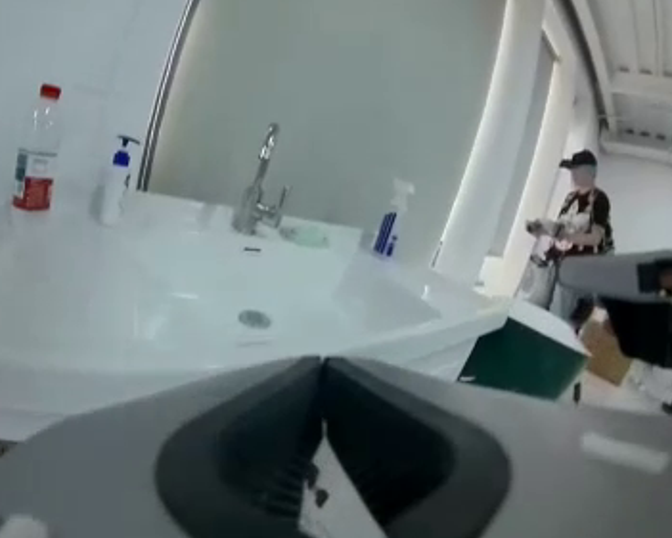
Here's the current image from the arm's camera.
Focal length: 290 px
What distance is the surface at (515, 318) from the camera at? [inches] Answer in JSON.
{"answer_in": 37.7}
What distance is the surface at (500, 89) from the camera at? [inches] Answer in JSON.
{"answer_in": 52.5}
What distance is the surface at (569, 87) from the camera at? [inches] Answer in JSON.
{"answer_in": 71.0}
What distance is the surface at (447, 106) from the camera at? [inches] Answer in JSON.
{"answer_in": 46.7}
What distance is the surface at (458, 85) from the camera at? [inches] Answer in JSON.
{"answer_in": 46.3}
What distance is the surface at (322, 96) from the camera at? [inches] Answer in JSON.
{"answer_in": 32.7}
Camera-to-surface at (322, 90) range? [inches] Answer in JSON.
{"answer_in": 32.3}
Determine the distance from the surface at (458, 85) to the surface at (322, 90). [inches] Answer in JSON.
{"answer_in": 31.6}
